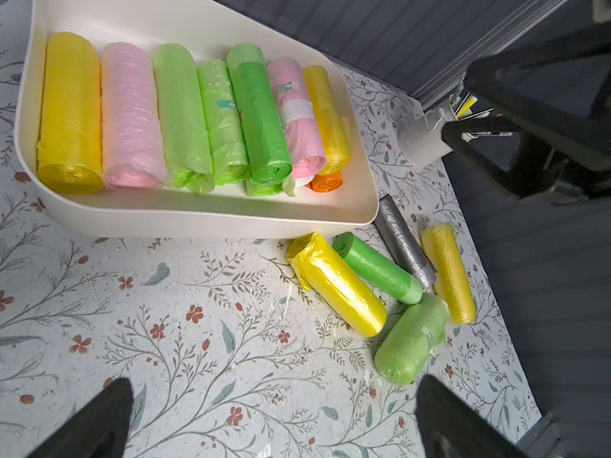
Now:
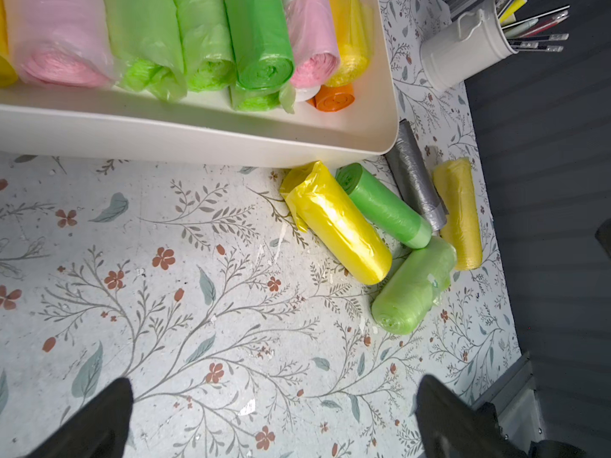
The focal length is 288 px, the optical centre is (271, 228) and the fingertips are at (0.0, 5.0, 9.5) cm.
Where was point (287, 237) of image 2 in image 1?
[294, 296]
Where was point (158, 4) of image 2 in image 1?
[197, 134]
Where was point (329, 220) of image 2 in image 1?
[327, 279]
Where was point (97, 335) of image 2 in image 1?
[143, 377]
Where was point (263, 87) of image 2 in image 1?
[270, 180]
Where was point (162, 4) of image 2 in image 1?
[200, 132]
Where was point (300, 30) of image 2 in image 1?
[296, 141]
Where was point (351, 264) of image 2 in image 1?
[350, 318]
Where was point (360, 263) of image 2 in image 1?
[358, 317]
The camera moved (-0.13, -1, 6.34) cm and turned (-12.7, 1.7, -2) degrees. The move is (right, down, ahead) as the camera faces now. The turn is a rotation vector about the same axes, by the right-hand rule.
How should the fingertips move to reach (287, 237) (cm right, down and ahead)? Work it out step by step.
Match in image 1: (294, 296)
Lens distortion: small
Without the rotation = (294, 296) rotated by (12.7, -1.7, 2) degrees = (284, 231)
Parallax in y = 231 - 237 = -6 px, too small to triangulate
Depth ≈ 29.2 cm
Right of the camera = (x - centre x) * depth / focal length = (287 - 271) * 29.2 / 288 = 1.6 cm
Down from the camera = (y - centre y) * depth / focal length = (237 - 228) * 29.2 / 288 = 0.9 cm
Offset = (right, down, depth) - fingertips = (1.6, 0.9, 29.2) - (0.0, 5.0, 9.5) = (1.6, -4.1, 19.7) cm
Between the fingers? no
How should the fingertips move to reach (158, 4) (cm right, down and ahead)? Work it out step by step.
Match in image 1: (197, 134)
Lens distortion: small, but non-square pixels can throw off triangulation
Depth ≈ 19.5 cm
Right of the camera ≈ -7.7 cm
Down from the camera ≈ -14.2 cm
Offset = (right, down, depth) - fingertips = (-7.7, -14.2, 19.5) - (0.0, 5.0, 9.5) = (-7.7, -19.2, 10.0) cm
Between the fingers? no
